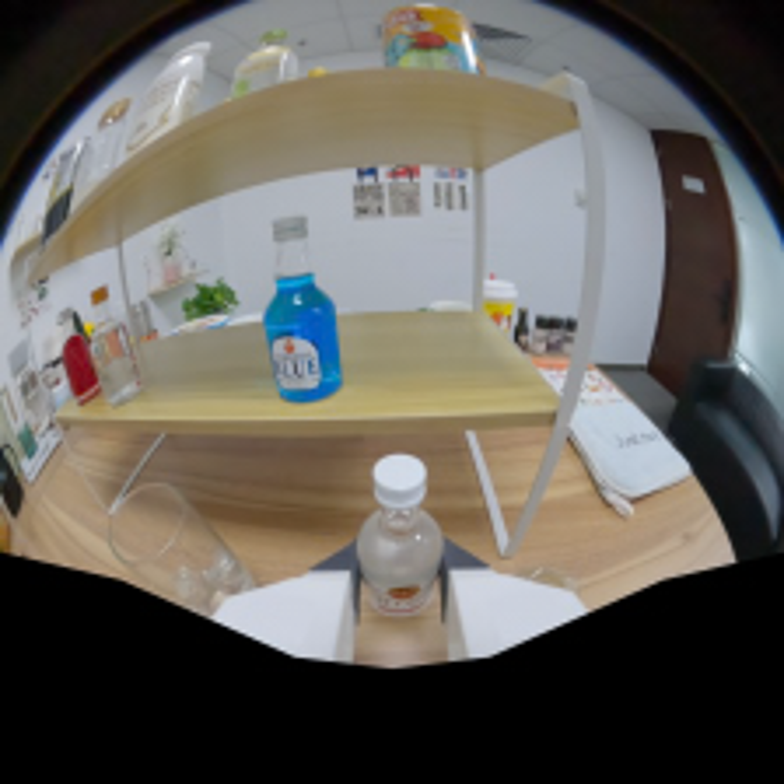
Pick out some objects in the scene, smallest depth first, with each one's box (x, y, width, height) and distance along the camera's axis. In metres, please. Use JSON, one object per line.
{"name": "blue liquid bottle", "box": [262, 217, 81, 185], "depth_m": 0.144}
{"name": "white zippered pouch", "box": [570, 402, 123, 116], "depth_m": 0.292}
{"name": "yellow and white cup", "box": [483, 280, 35, 56], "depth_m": 0.539}
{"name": "green potted plant", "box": [158, 224, 28, 60], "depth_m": 1.007}
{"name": "green potted plant", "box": [182, 280, 56, 42], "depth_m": 1.209}

